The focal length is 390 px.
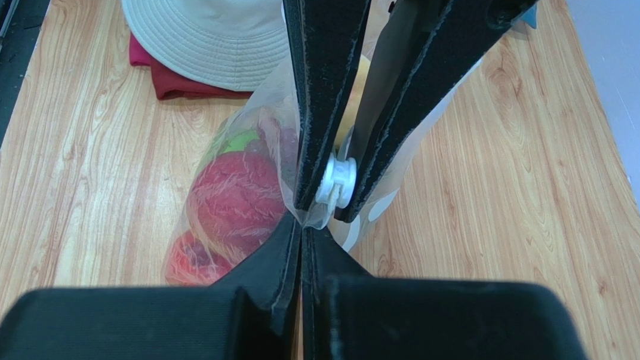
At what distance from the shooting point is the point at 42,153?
33.4 cm

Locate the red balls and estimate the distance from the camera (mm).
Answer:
(231,200), 197 mm

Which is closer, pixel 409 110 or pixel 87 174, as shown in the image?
pixel 409 110

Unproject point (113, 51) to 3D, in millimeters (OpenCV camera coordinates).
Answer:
(-217, -135, 389)

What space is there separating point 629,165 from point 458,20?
0.567 m

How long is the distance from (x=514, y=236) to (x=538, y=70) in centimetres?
25.9

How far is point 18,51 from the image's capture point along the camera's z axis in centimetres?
36.7

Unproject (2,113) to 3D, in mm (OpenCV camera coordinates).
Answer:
(-299, -62, 342)

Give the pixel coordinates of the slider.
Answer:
[336,181]

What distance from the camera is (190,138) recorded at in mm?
377

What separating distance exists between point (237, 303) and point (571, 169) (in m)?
0.557

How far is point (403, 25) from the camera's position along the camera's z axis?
105mm

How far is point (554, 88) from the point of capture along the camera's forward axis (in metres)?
0.541

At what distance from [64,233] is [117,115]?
4.78 inches

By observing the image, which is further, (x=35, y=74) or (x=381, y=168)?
(x=35, y=74)

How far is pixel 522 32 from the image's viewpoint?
1.864ft

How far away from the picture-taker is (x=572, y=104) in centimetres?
53.7

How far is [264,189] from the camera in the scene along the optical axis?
0.188 m
